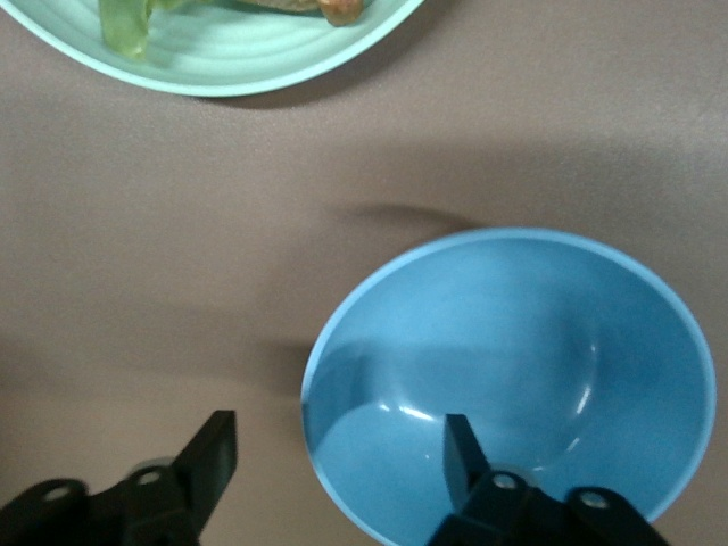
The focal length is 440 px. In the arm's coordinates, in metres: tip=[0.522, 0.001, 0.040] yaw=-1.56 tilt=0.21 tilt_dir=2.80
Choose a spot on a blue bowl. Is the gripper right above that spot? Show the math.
Blue bowl: at (539, 334)
Spot straight below the gripper: (343, 426)
Gap right in the picture ~ 0.081 m
Gap up in the picture ~ 0.028 m
Picture right, in the arm's axes = (cos(yaw), sin(yaw)) = (cos(-1.56), sin(-1.56)) = (0.011, -1.000)
Picture up, in the arm's axes = (-sin(yaw), cos(yaw)) = (1.000, 0.011)
Move = gap right * picture right + gap up * picture up = 0.081 * (0.011, -1.000) + 0.028 * (1.000, 0.011) = (0.029, -0.081) m
Target = tip + move = (0.522, 0.001) + (0.029, -0.081) = (0.551, -0.080) m
Length of the move = sqrt(0.029**2 + (-0.081)**2) = 0.086 m
Lined up (within 0.02 m)? 0.086 >= 0.02, so no
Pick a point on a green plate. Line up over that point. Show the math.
Green plate: at (223, 48)
Spot straight below the gripper: (343, 426)
Gap right in the picture ~ -0.042 m
Gap up in the picture ~ 0.142 m
Picture right, in the arm's axes = (cos(yaw), sin(yaw)) = (cos(-1.56), sin(-1.56)) = (0.011, -1.000)
Picture up, in the arm's axes = (-sin(yaw), cos(yaw)) = (1.000, 0.011)
Move = gap right * picture right + gap up * picture up = -0.042 * (0.011, -1.000) + 0.142 * (1.000, 0.011) = (0.142, 0.044) m
Target = tip + move = (0.522, 0.001) + (0.142, 0.044) = (0.664, 0.045) m
Length of the move = sqrt(0.142**2 + 0.044**2) = 0.149 m
Lined up already (within 0.02 m)? 0.149 >= 0.02, so no
